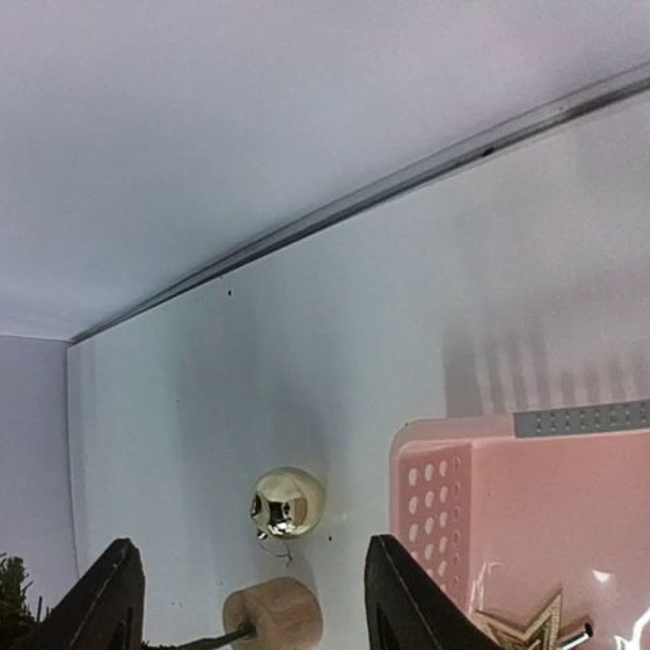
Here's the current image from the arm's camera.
[request] how far forward must the claw go to be level with the pink basket near 517,508
Report lengths in centimetres.
[reply] 9.6
